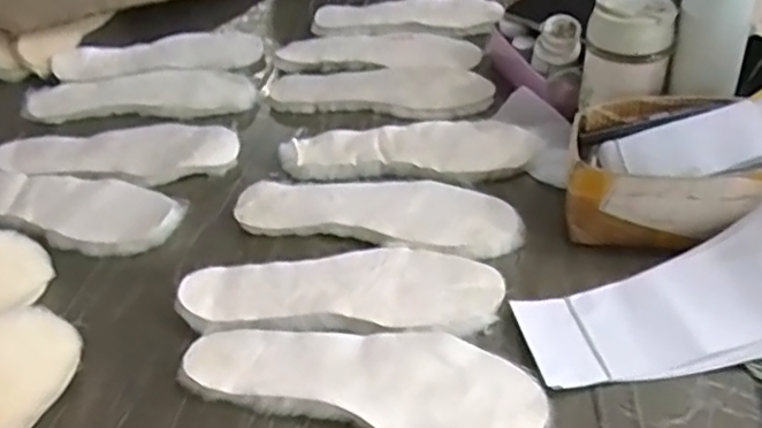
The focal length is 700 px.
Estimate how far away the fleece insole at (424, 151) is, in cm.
76.3
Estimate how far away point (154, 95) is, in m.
0.88
